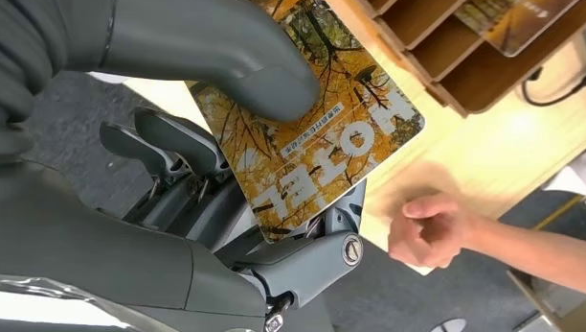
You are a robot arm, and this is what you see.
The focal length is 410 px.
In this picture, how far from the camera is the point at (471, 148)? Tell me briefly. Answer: 46.4 cm.
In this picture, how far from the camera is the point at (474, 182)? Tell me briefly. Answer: 50.4 cm.
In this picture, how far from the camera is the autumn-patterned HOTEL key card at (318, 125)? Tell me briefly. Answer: 12.8 cm.
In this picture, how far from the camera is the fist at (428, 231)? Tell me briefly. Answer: 45.1 cm.
